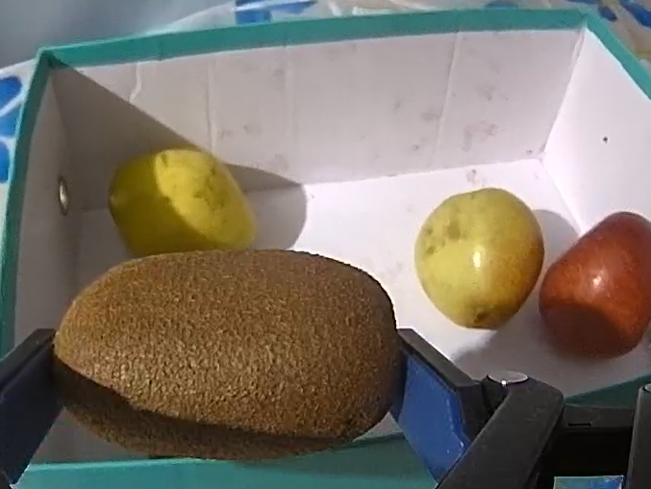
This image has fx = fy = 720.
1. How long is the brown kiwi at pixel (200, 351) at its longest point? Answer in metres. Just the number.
0.062
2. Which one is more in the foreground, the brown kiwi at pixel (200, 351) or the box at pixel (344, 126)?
brown kiwi
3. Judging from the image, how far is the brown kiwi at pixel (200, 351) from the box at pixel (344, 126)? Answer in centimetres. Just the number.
27.6
